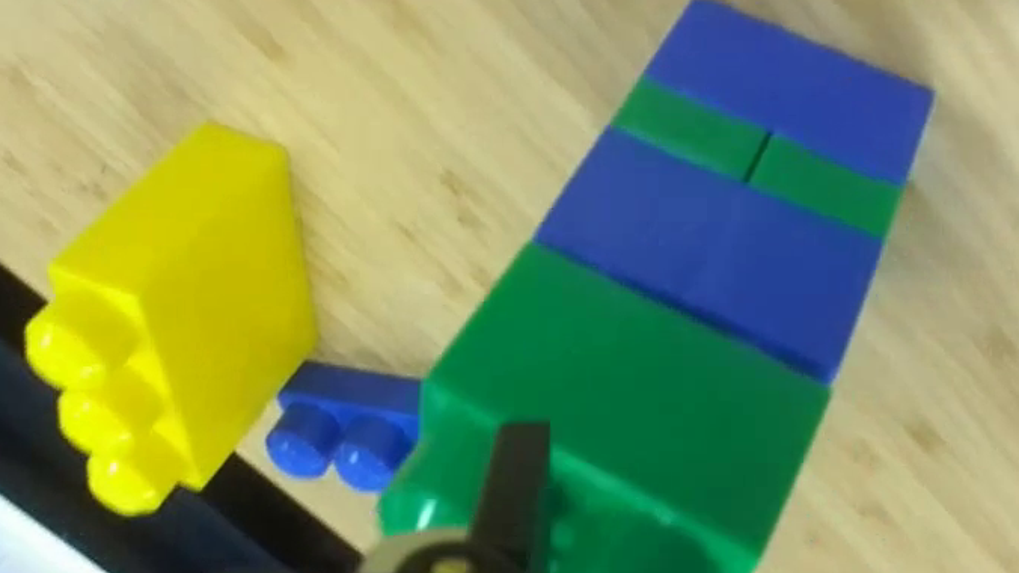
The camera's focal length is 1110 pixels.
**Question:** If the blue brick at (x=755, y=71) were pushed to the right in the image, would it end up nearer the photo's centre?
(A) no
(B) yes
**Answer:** A

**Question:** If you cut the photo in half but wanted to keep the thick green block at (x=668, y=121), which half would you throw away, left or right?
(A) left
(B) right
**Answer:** A

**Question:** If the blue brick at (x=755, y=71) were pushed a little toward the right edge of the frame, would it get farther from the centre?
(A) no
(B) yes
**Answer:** B

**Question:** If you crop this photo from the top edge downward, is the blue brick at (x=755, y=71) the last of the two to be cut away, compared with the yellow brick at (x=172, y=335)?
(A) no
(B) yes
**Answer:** A

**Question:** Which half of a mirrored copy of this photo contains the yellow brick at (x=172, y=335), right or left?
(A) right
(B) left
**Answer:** A

